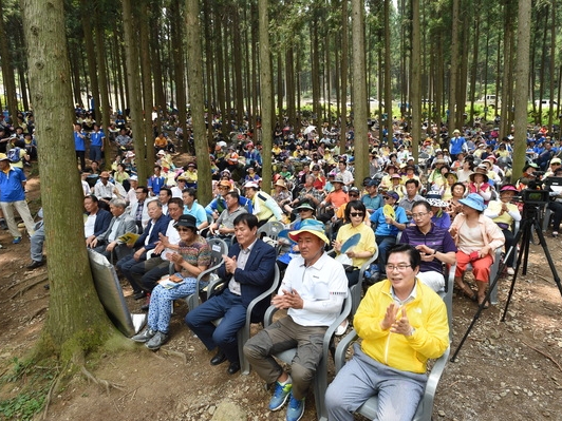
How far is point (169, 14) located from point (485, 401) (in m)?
20.9

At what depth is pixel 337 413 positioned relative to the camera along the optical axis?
2.68 m

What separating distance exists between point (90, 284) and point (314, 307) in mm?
2609

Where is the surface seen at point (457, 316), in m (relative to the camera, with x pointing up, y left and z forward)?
(-1.29, -2.16, 4.73)

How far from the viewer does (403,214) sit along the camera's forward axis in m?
5.93

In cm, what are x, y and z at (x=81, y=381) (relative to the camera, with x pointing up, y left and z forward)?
(-170, 198, 394)

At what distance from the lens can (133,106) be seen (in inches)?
395

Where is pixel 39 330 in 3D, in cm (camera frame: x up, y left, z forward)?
(-161, 323, 531)

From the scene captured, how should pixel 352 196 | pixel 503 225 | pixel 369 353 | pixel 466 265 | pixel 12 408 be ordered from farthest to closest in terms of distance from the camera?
pixel 352 196
pixel 503 225
pixel 466 265
pixel 12 408
pixel 369 353

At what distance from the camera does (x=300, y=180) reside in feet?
40.1

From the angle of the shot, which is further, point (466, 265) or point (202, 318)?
point (466, 265)

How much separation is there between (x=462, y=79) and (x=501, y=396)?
69.8 ft

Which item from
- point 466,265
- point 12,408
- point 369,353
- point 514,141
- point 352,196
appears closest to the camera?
point 369,353

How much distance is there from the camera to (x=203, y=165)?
8.28 m

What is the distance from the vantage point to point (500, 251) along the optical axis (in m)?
4.74

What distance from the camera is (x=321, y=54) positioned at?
3300 cm

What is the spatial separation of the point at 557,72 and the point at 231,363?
57976 millimetres

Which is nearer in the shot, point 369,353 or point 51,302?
point 369,353

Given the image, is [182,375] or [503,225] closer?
[182,375]

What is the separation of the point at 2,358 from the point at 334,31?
1931 cm

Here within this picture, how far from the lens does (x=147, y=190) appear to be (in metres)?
7.85

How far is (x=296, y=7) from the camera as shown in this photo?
15.0m

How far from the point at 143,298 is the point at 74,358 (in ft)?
5.87
